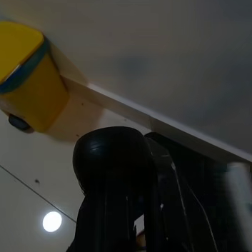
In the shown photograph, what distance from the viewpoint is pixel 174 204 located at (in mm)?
73

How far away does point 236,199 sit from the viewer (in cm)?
48.5

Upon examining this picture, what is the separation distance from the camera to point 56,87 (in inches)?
33.88

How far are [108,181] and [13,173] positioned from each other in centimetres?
85.9

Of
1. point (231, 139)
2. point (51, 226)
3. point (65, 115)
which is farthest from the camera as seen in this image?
point (65, 115)

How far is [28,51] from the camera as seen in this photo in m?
0.71

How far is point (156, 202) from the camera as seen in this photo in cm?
7.5

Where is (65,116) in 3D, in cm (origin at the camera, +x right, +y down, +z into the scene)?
(-19.4, -3.2, 91.6)

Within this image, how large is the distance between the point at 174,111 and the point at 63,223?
42.1 centimetres

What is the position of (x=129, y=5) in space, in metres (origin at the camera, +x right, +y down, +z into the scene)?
(0.006, -0.194, 0.458)

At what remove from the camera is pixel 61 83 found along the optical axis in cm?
88.1

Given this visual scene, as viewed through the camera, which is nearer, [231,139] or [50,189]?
[231,139]

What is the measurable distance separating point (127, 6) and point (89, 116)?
479mm

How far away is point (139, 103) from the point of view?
2.498 ft

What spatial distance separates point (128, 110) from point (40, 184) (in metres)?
0.33

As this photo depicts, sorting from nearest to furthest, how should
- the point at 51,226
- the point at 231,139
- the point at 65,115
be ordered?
the point at 231,139
the point at 51,226
the point at 65,115

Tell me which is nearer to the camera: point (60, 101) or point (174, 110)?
point (174, 110)

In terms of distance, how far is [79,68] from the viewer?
2.605ft

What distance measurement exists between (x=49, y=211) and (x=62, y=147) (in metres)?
0.18

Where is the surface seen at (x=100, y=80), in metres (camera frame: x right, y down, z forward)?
(-0.071, -0.125, 0.785)

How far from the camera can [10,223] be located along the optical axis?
803 millimetres

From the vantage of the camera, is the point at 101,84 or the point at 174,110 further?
the point at 101,84

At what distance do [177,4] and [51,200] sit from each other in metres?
0.63
